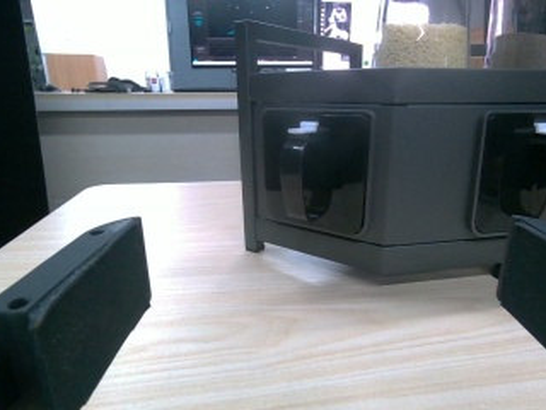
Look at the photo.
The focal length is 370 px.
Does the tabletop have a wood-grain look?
Yes, it does.
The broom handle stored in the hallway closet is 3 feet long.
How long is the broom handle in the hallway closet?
The broom handle is 3 feet long.
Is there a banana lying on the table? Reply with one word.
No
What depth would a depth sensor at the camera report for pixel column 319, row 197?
199 mm
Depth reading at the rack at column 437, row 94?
179 mm
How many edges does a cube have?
A cube has 12 edges.
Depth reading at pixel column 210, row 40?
1794 mm
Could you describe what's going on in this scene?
A dark angular unit with glossy black panels stands on a pale wood-grain tabletop, with clear containers on top, at least one holding pale grains. Two black gripper fingers reach in from the left and right edges. Behind the table are a low partition, a monitor that's switched on and a bright background.
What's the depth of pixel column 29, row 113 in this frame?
1194 mm
